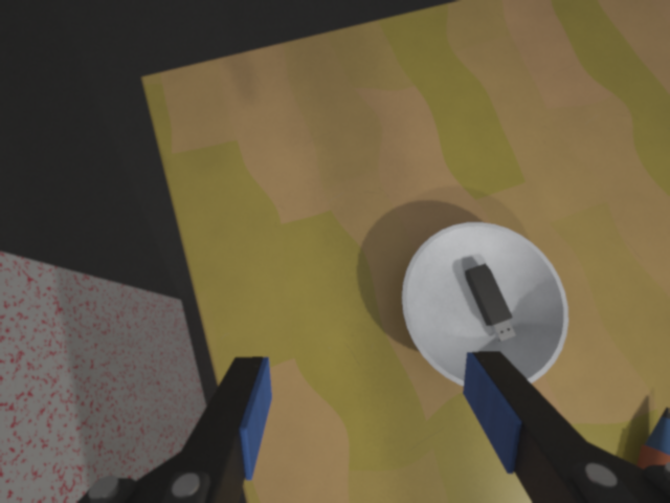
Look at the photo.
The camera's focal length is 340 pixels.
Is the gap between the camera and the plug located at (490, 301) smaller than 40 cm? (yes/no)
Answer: Yes.
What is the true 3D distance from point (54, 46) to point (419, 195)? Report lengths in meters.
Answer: 1.773 m.
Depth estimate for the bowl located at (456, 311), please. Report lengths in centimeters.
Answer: 24.5 cm.
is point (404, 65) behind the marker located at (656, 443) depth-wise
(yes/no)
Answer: Yes.
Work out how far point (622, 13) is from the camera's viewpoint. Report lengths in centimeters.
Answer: 32.9 cm.
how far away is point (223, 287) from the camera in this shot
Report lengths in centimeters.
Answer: 24.6 cm.
